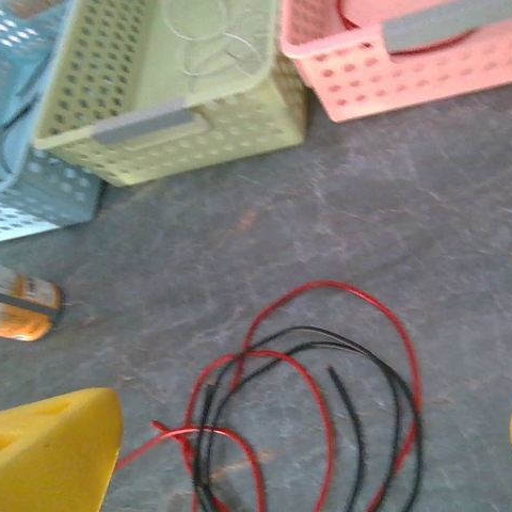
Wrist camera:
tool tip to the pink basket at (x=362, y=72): 9.5 inches
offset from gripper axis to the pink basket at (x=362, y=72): right by 1.2 inches / up by 2.3 inches
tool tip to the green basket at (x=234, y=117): 9.8 inches
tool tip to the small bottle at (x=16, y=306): 13.0 inches
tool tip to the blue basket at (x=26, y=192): 13.5 inches
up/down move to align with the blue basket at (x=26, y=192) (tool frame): down by 1.2 inches
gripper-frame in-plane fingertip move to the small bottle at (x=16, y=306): left by 9.3 inches / down by 4.2 inches
